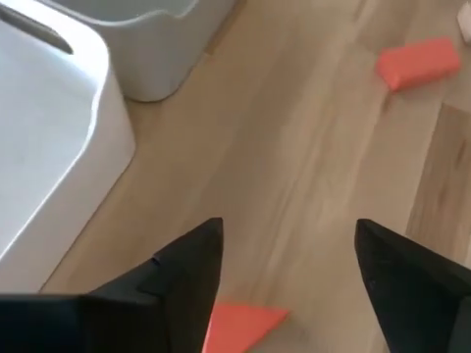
- Are my fingertips within 6 inches of the red wedge near (242, 321)?
- Yes.
